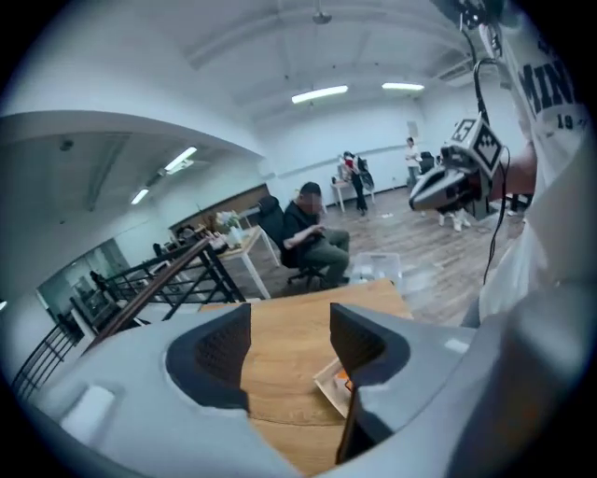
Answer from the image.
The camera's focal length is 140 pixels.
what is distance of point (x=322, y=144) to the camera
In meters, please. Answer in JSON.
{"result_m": 3.820}
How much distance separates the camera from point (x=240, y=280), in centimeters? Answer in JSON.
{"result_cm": 234.9}
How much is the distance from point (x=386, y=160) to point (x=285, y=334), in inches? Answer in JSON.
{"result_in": 208.5}
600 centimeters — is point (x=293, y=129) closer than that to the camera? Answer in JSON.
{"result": true}
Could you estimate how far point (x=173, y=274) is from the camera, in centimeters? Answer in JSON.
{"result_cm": 80.4}
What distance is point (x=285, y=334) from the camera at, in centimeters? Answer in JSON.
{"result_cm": 45.2}
